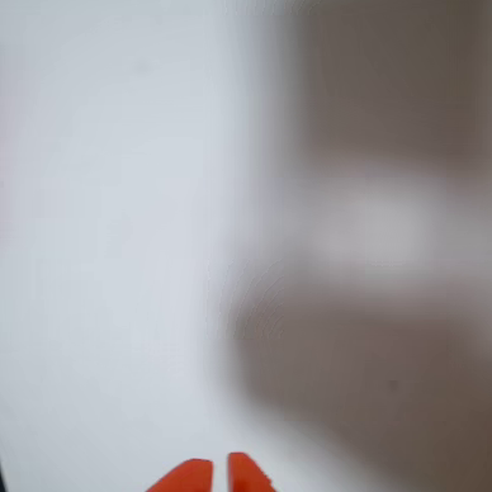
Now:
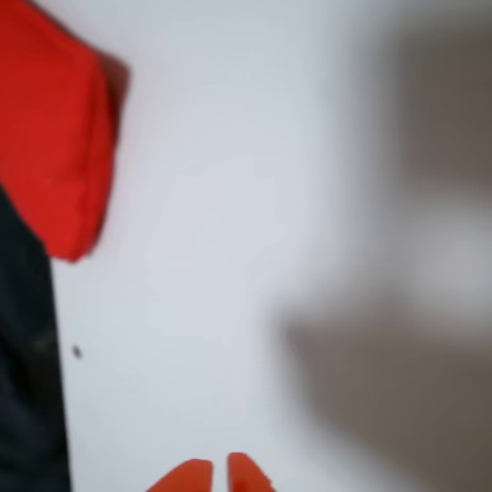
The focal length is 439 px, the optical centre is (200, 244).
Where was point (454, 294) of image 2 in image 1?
[280, 236]
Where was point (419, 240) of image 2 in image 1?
[247, 192]
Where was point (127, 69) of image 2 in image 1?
out of view
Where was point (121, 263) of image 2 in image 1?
[6, 252]
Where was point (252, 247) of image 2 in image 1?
[119, 219]
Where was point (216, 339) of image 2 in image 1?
[103, 312]
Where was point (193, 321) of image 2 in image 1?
[81, 298]
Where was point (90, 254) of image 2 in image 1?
out of view
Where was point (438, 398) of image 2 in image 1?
[284, 330]
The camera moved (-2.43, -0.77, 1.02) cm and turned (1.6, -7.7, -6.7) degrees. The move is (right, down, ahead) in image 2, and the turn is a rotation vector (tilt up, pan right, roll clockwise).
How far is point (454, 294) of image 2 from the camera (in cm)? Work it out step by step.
Same point in image 1: (280, 236)
Lens distortion: small
Corrected for the turn = (280, 236) rotated by (-1.6, 7.7, 6.7) degrees = (342, 261)
Shift in x = 342 - 454 = -112 px
Pixels from centre = 342 - 200 = 142 px
Depth = (focal length * move right - pixels from centre * move ahead) / shift = (439 * (-2.43) - 142 * 1.02) / (-112) = (-1066.77 - 144.84) / (-112) = -1211.61 / (-112) = 10.8 cm
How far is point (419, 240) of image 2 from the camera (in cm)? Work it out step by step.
Same point in image 1: (247, 192)
Lens distortion: small
Corrected for the turn = (247, 192) rotated by (-1.6, 7.7, 6.7) degrees = (313, 213)
Shift in x = 313 - 419 = -106 px
Pixels from centre = 313 - 200 = 113 px
Depth = (focal length * move right - pixels from centre * move ahead) / shift = (439 * (-2.43) - 113 * 1.02) / (-106) = (-1066.77 - 115.26) / (-106) = -1182.03 / (-106) = 11.2 cm
